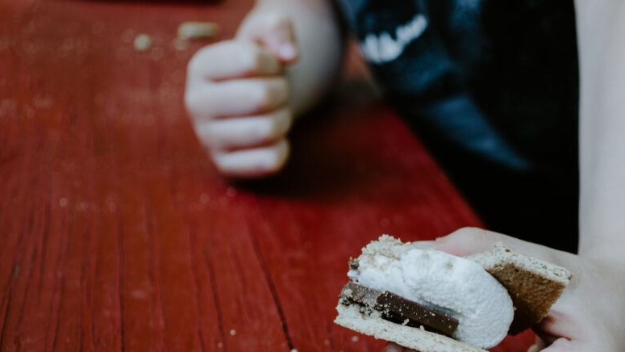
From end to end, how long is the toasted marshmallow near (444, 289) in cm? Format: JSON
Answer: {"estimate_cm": 5.5}
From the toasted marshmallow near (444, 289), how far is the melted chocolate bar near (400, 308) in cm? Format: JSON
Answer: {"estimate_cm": 1.8}
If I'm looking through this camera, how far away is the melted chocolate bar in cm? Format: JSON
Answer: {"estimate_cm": 38.0}
